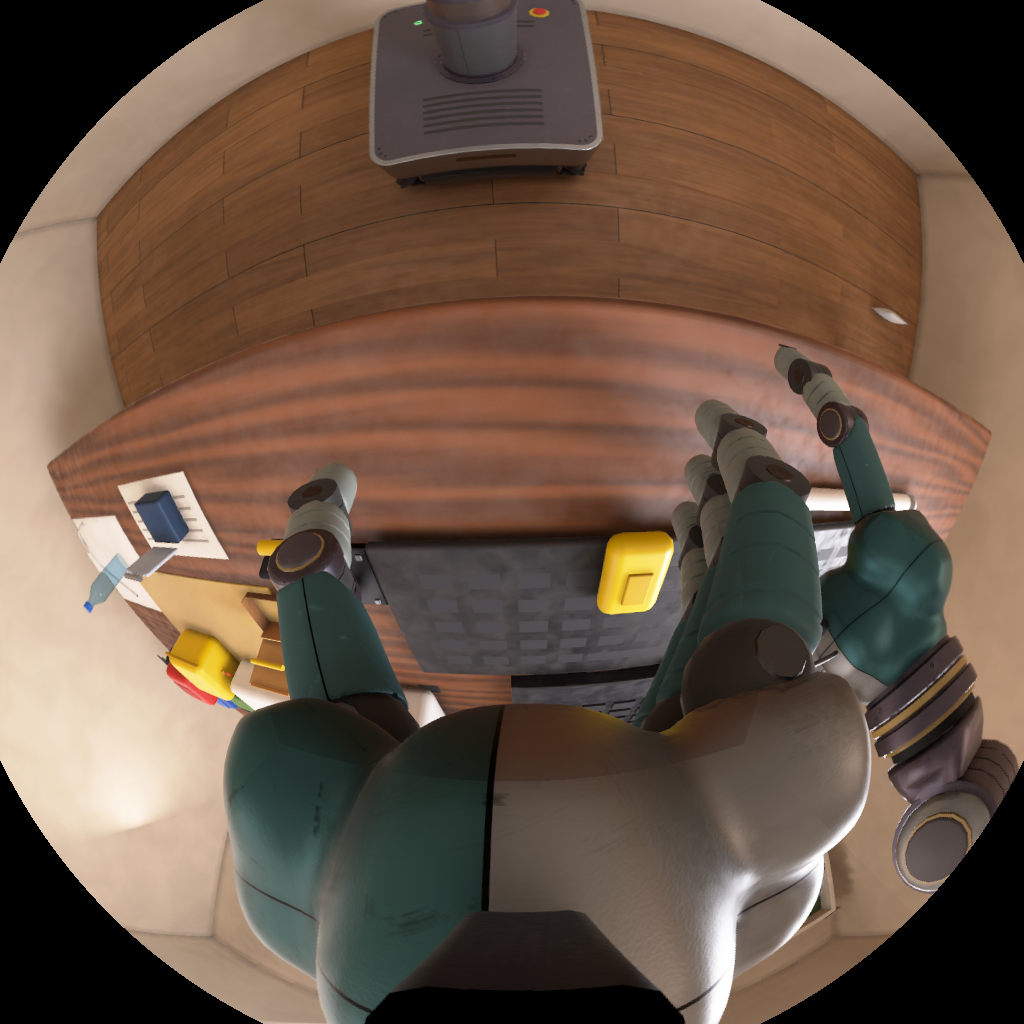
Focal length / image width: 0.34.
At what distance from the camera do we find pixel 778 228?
63.3 cm

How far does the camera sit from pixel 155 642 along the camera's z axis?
114.4 cm

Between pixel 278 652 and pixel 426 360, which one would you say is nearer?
pixel 426 360

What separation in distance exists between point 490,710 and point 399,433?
37.1 centimetres

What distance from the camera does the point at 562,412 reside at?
360mm

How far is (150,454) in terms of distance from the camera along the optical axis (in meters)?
0.371

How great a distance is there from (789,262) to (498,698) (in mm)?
1708

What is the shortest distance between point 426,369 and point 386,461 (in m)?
0.126

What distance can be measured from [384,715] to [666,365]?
382 millimetres

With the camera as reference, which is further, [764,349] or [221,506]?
[221,506]

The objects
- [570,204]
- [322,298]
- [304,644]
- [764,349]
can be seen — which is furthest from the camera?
[322,298]

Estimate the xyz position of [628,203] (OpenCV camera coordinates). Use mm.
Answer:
(348, -922, 688)

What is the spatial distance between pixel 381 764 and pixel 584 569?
438 mm

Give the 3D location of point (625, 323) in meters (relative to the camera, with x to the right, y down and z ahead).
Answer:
(0.115, -0.191, 0.299)

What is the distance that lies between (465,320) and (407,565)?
32.3 cm

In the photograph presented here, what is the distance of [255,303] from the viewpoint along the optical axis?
2.716 feet

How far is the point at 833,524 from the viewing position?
42.1 centimetres

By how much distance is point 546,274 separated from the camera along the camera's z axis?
0.847 meters

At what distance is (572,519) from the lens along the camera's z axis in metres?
0.444

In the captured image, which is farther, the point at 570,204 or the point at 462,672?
the point at 570,204

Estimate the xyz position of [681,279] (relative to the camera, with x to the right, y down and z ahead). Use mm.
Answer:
(537, -737, 819)

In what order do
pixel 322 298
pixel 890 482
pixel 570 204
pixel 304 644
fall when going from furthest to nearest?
1. pixel 322 298
2. pixel 570 204
3. pixel 890 482
4. pixel 304 644

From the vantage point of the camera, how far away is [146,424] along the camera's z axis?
337mm
